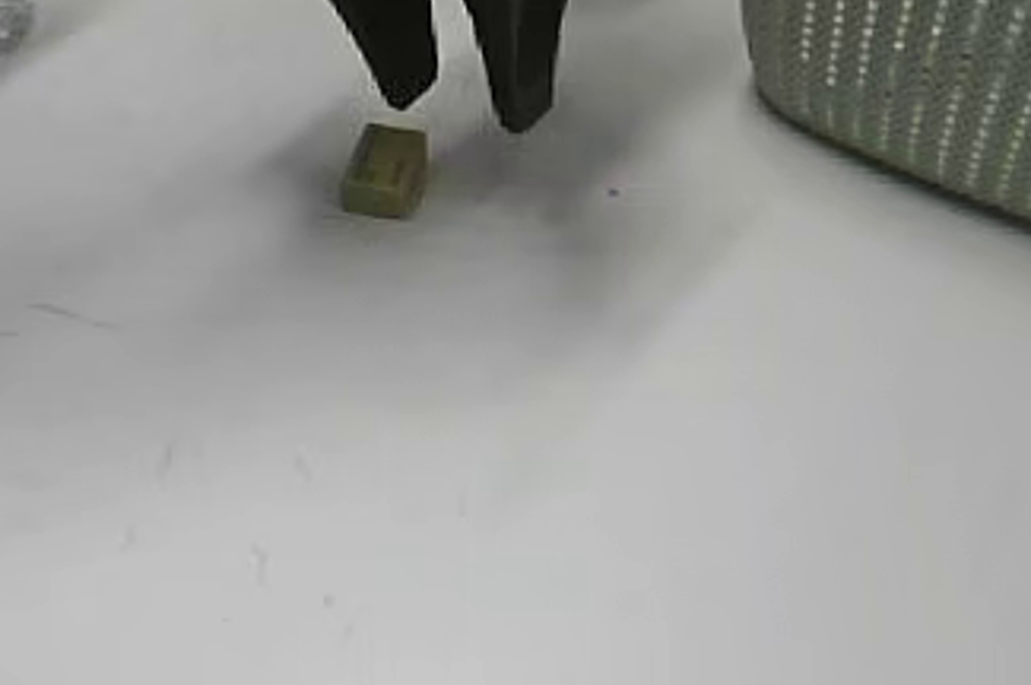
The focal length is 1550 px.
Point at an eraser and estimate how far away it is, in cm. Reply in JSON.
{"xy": [391, 169], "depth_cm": 50.4}
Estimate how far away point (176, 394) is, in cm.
45.9
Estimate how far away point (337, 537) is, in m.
0.427
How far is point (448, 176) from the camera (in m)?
0.522
